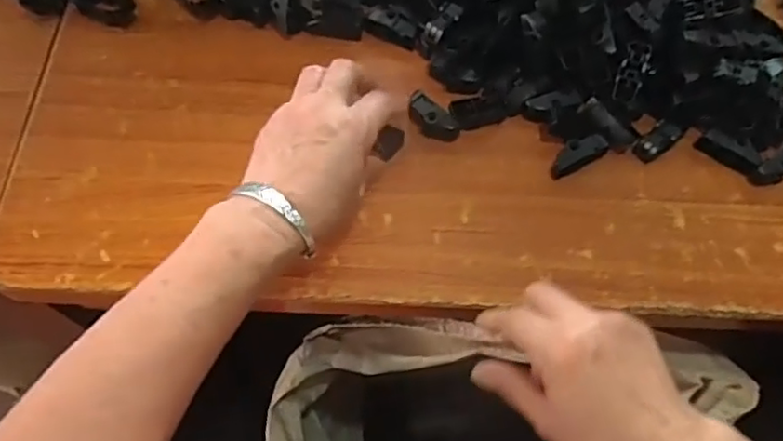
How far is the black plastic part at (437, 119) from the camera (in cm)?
48.2
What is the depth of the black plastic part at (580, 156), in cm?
46.9
